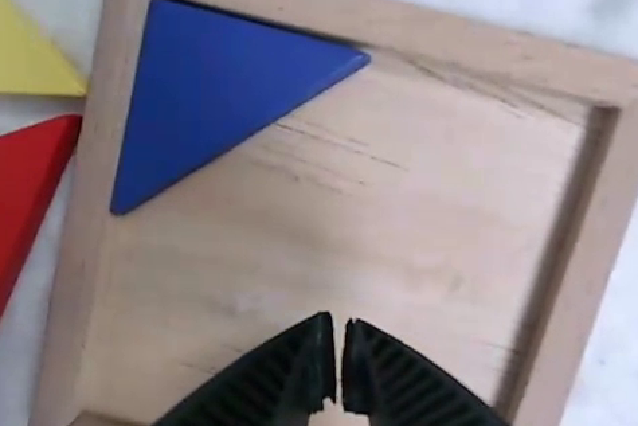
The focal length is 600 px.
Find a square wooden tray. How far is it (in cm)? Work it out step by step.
Location: (443, 199)
Edge pixels: (72, 191), (592, 320)
Apparent size = sqrt((592 - 72)**2 + (320 - 191)**2) = 536 px
Actual size ~ 12.4 cm
Depth = focal length * actual size / apparent size = 600 * 12.4 / 536 = 13.9 cm
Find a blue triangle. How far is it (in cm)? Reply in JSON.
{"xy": [219, 77], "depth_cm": 13.3}
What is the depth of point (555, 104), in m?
0.135
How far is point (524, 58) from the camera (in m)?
0.132
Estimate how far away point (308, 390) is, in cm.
11.6
